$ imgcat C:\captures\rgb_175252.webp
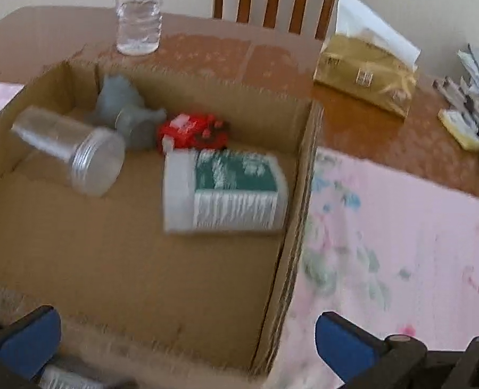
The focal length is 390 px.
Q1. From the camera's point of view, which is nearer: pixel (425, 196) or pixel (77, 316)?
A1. pixel (77, 316)

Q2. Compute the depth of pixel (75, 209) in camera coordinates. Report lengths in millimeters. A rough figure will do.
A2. roughly 287 millimetres

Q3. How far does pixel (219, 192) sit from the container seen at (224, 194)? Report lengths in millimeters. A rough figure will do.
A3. roughly 4 millimetres

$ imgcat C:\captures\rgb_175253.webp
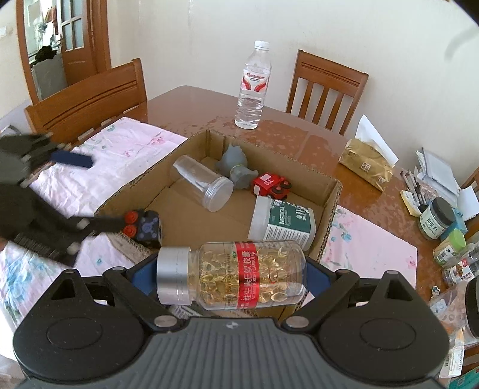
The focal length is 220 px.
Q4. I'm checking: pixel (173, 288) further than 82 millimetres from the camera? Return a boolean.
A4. true

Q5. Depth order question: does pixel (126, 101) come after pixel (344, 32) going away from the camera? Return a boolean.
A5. false

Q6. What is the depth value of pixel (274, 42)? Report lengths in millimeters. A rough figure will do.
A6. roughly 965 millimetres

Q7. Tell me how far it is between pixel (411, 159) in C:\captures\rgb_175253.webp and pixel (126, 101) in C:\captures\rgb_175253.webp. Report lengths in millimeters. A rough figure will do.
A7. roughly 1451 millimetres

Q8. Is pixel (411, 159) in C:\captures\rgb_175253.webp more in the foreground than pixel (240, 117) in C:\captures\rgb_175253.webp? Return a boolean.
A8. false

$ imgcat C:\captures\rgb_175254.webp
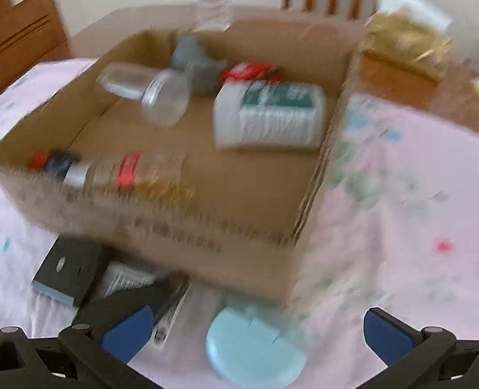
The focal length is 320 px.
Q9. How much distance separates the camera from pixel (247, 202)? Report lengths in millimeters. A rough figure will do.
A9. roughly 238 millimetres

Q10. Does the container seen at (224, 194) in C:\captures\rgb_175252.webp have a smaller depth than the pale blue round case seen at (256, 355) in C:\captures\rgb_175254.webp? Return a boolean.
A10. false

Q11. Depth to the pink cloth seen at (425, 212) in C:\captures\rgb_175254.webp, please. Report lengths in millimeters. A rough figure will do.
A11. roughly 244 millimetres

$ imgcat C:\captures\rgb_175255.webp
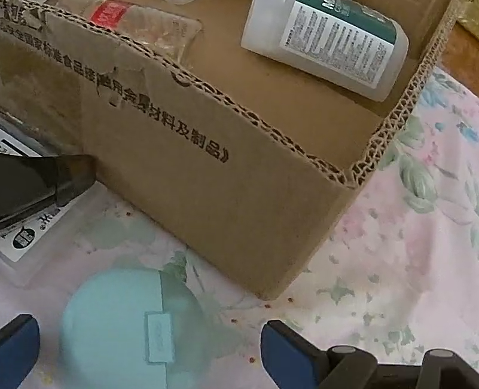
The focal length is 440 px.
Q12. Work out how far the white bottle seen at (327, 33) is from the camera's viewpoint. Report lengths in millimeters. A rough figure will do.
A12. roughly 210 millimetres

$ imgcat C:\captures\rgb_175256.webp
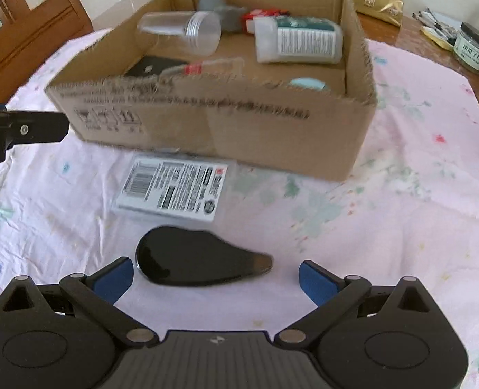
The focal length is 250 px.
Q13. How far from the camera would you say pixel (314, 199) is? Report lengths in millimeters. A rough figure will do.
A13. roughly 177 millimetres

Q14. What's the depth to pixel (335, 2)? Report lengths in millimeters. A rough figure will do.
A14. roughly 241 millimetres

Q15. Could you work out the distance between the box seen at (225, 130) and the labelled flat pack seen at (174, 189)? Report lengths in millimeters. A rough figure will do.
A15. roughly 56 millimetres

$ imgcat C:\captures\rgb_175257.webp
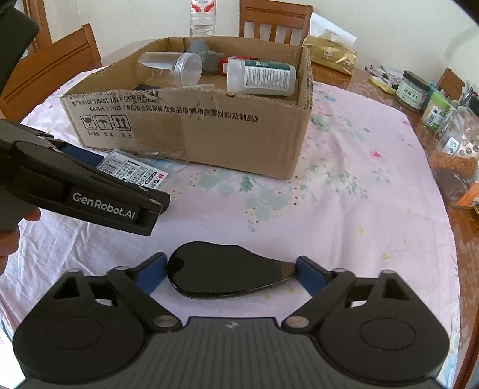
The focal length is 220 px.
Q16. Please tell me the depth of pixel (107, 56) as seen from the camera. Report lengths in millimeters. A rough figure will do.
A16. roughly 491 millimetres

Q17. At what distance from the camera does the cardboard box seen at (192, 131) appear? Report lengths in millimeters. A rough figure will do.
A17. roughly 173 millimetres

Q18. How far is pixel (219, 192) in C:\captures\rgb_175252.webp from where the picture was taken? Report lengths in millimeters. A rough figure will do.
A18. roughly 255 millimetres

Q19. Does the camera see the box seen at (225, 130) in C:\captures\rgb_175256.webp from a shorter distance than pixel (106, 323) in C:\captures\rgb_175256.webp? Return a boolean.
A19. false

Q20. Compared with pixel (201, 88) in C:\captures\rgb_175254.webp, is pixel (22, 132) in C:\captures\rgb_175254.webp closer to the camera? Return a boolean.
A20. true

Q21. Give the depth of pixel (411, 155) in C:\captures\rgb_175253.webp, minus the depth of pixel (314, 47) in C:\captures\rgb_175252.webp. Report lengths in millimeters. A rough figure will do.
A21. 379 millimetres

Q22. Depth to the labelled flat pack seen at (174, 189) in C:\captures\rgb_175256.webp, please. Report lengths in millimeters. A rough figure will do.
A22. roughly 179 millimetres

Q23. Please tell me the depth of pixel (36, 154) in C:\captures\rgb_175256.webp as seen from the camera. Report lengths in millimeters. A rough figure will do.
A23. roughly 225 millimetres

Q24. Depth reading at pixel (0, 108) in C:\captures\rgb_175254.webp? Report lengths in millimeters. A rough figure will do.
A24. roughly 408 millimetres

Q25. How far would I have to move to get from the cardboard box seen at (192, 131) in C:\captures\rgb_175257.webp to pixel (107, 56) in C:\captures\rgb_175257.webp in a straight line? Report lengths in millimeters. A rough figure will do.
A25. roughly 617 millimetres

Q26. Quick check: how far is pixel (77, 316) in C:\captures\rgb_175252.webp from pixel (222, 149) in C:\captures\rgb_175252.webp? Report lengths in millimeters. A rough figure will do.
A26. roughly 183 millimetres

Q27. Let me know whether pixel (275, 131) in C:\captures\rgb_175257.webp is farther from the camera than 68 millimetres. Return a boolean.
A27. true

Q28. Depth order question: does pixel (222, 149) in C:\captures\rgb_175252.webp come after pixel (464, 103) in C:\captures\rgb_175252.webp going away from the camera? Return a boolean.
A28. false

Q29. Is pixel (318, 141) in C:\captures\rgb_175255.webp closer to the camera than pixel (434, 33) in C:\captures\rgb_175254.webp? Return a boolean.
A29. true

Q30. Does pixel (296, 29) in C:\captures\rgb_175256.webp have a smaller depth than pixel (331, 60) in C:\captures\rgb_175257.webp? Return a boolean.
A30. true

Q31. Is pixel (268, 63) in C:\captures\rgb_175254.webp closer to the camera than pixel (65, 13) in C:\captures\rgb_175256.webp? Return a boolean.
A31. true

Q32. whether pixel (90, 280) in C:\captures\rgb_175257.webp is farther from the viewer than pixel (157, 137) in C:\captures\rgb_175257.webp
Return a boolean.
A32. false

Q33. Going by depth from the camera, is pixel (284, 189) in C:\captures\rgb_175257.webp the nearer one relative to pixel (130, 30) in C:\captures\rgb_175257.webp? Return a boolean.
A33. true

